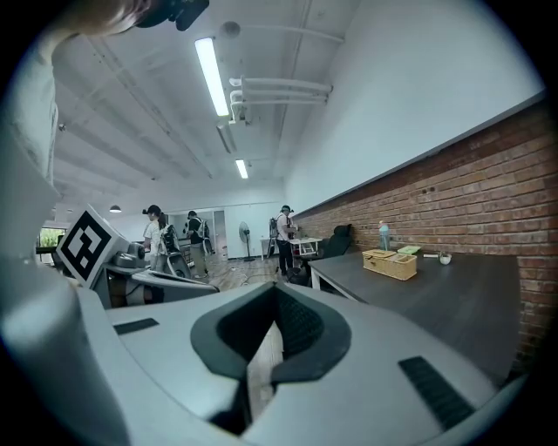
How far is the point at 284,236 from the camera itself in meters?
2.751

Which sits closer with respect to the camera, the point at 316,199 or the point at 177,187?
the point at 316,199

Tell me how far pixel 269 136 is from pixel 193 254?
11.462 feet

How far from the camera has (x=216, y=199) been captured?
16.252 ft

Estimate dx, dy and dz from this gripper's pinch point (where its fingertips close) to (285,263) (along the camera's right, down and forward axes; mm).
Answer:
(176, 960, 2803)

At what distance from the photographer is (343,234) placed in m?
1.612

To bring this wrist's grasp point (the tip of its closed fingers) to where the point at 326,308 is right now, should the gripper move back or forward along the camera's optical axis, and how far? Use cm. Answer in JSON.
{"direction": "back", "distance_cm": 4.1}

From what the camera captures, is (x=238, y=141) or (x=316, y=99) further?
(x=238, y=141)

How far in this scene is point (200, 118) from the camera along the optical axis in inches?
81.87

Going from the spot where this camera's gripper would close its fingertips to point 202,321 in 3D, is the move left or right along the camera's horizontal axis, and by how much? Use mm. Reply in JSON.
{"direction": "left", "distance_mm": 29}

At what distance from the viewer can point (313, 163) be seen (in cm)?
231.9

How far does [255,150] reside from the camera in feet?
10.869

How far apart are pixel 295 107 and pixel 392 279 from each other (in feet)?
8.968

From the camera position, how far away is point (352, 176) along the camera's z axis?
4.405 ft

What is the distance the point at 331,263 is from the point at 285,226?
6.048 feet

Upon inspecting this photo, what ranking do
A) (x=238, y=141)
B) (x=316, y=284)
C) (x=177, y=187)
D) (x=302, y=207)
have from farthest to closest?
(x=177, y=187) > (x=302, y=207) > (x=238, y=141) > (x=316, y=284)

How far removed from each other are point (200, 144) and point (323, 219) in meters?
3.526

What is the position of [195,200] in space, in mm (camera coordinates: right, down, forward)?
(-3343, -745, 4829)

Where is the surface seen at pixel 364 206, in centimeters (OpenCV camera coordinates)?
(101.2, -15.3, 137.5)

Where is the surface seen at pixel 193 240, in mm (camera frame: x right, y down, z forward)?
(-2084, 541, 2928)

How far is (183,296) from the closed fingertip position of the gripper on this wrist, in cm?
9.7

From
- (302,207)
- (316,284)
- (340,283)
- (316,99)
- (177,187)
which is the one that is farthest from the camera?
(177,187)

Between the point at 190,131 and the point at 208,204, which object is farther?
the point at 208,204

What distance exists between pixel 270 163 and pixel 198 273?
3893mm

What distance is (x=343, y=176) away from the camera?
149.8cm

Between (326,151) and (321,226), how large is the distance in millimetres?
1460

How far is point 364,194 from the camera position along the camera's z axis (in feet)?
4.420
